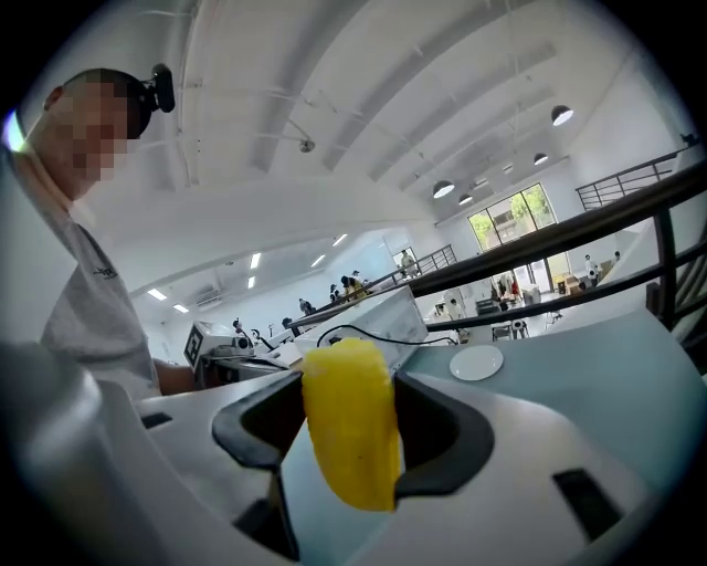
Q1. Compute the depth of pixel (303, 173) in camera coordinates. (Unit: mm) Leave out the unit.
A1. 2758

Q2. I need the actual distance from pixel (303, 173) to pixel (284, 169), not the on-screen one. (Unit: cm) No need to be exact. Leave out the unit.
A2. 37

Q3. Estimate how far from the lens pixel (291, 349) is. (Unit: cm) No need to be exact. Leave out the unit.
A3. 168

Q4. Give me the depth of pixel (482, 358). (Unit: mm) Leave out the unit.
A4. 373

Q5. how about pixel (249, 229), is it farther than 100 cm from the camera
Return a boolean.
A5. true

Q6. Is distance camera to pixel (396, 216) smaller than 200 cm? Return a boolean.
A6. false

